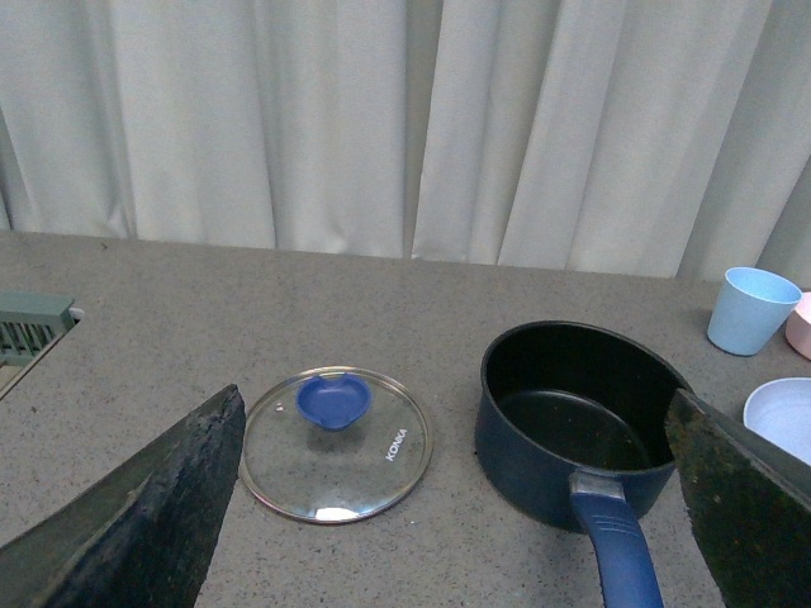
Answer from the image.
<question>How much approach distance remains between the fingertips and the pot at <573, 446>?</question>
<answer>About 248mm, forward only.</answer>
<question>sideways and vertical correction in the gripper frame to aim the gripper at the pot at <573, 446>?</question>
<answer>Go 139mm to the right and 259mm down.</answer>
